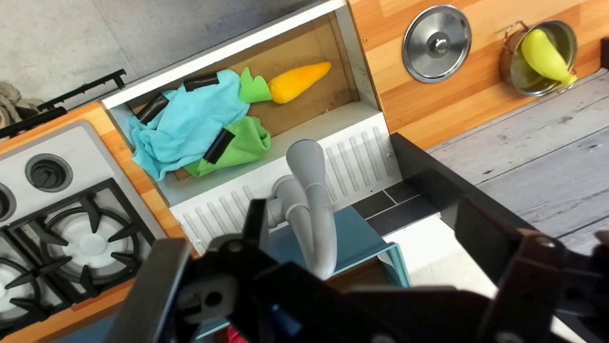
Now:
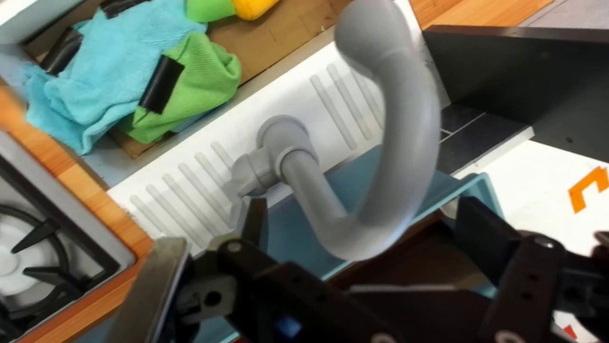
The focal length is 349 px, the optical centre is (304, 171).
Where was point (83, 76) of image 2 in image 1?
[166, 129]
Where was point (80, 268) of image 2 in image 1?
[142, 256]
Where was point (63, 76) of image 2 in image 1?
[151, 126]
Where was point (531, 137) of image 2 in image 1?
[439, 217]
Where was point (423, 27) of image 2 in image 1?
[391, 132]
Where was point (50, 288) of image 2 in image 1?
[122, 266]
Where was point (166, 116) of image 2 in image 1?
[217, 165]
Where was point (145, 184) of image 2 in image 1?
[195, 206]
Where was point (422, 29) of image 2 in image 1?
[390, 134]
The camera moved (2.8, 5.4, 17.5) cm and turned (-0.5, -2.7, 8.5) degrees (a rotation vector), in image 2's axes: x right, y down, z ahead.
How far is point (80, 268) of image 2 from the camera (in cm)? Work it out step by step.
In image 1: (142, 256)
Lens distortion: small
Without the rotation = (142, 256) rotated by (0.5, 2.7, -8.5) degrees = (176, 272)
Disparity in x = 176 - 80 = 96 px
Pixels from centre = 176 - 304 = -128 px
Depth = (focal length * move right - pixels from centre * move ahead) / disparity = (349 * 2.8 - (-128) * 17.5) / 96 = (977.2 - (-2240)) / 96 = 3217.2 / 96 = 33.5 cm
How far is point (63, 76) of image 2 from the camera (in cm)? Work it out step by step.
In image 1: (151, 126)
Lens distortion: small
Without the rotation = (151, 126) rotated by (0.5, 2.7, -8.5) degrees = (165, 145)
Disparity in x = 165 - 63 = 102 px
Pixels from centre = 165 - 304 = -139 px
Depth = (focal length * move right - pixels from centre * move ahead) / disparity = (349 * 2.8 - (-139) * 17.5) / 102 = (977.2 - (-2432.5)) / 102 = 3409.7 / 102 = 33.4 cm
